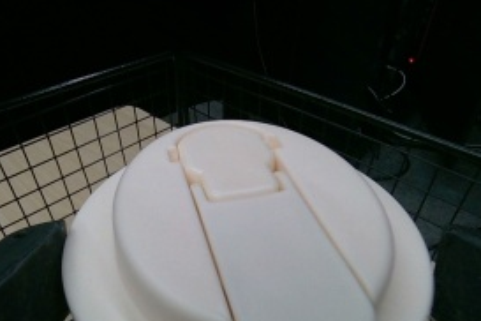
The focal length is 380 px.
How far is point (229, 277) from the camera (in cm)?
5.9
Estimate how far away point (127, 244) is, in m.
0.065
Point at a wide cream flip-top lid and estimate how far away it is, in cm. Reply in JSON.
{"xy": [245, 242], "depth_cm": 6.4}
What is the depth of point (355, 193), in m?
0.088
